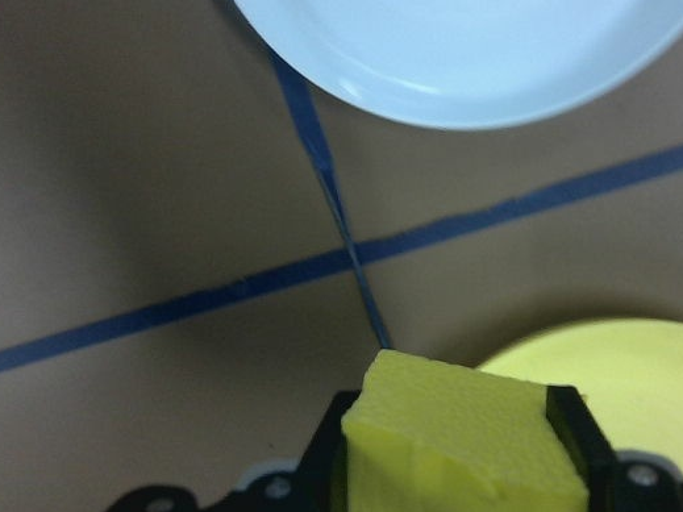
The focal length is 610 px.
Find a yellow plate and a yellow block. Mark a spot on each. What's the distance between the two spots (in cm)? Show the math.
Yellow plate: pixel (666, 392), depth ≈ 26.7 cm
Yellow block: pixel (458, 444), depth ≈ 12.9 cm
Gap in the image plane ≈ 10.8 cm
Depth gap = 26.7 − 12.9 = 13.8 cm
Distance = √(gap in the image plane² + depth gap²) = √(10.8² + 13.8²) = 17.5 cm
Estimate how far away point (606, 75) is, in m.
0.225
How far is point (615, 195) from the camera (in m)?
0.247
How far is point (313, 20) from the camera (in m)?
0.231
